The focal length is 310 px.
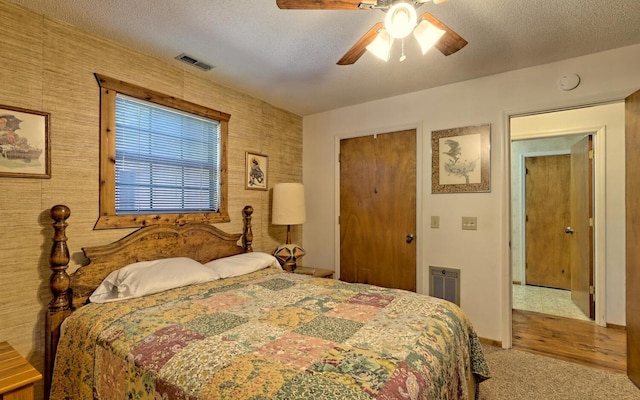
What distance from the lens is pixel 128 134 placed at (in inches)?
93.1

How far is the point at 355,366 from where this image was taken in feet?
3.62

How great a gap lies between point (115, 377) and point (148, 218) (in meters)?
1.35

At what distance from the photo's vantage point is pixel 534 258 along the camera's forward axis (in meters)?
4.95

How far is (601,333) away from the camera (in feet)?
10.2

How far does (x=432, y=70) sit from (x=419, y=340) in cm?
234

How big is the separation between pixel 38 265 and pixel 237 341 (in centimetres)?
152

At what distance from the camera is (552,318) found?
355 centimetres

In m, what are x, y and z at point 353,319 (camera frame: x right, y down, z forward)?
(0.17, 0.61, 1.57)

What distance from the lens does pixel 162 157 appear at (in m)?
2.59

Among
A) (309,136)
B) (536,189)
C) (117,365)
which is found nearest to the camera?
(117,365)

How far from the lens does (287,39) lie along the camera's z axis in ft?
7.30

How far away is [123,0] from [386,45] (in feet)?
5.11

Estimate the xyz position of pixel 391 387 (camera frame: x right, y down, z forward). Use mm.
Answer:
(233, 612, 1008)

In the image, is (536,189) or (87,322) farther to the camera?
(536,189)

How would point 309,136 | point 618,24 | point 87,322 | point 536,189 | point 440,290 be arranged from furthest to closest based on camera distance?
1. point 536,189
2. point 309,136
3. point 440,290
4. point 618,24
5. point 87,322

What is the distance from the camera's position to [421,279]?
3.23 m

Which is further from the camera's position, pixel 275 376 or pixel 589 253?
pixel 589 253

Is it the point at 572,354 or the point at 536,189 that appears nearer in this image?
the point at 572,354

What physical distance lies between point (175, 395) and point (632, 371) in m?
3.08

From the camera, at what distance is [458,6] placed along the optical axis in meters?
1.85

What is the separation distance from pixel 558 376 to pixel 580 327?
133 cm

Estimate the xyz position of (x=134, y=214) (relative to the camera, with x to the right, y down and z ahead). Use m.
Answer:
(-1.43, 0.11, 2.38)
